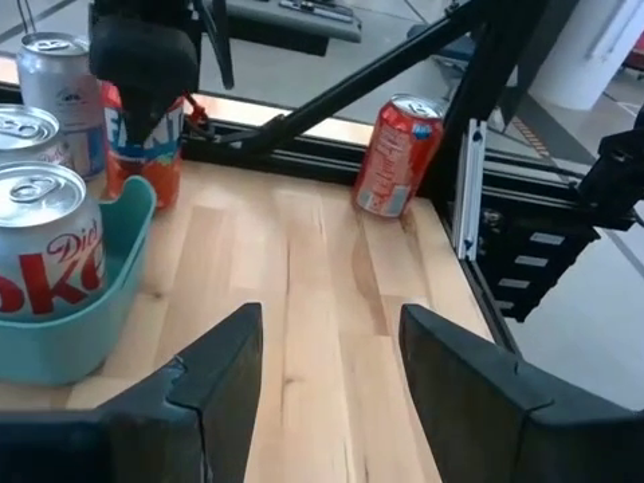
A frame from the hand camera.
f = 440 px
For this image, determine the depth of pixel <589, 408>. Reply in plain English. Pixel <589, 408> is at a depth of 0.061 metres.
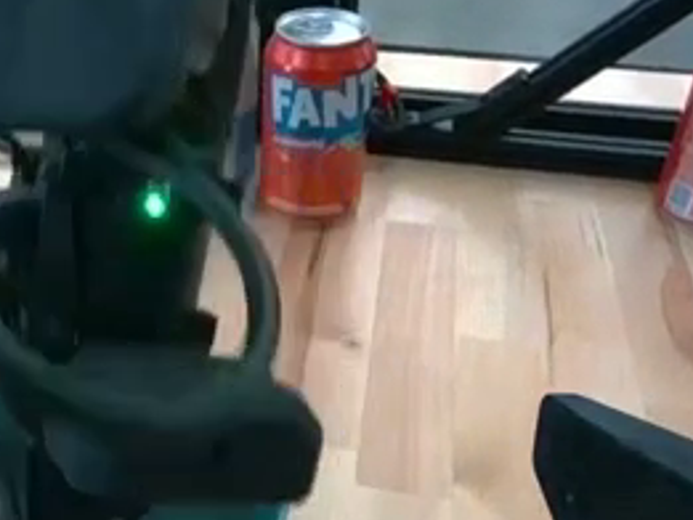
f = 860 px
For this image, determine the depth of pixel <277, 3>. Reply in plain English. Pixel <277, 3> is at a depth of 0.556 metres.
